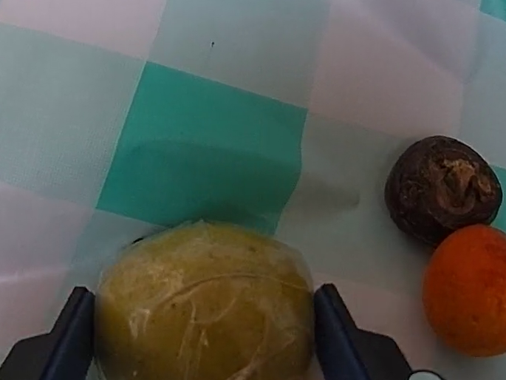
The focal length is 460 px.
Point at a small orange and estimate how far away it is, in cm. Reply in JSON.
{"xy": [485, 293], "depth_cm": 9.7}
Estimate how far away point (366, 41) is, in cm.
14.9
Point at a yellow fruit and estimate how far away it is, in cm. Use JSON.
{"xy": [206, 307], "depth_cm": 9.9}
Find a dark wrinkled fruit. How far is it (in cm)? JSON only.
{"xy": [444, 187], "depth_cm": 12.6}
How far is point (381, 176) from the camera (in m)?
0.147
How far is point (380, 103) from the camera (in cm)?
15.0
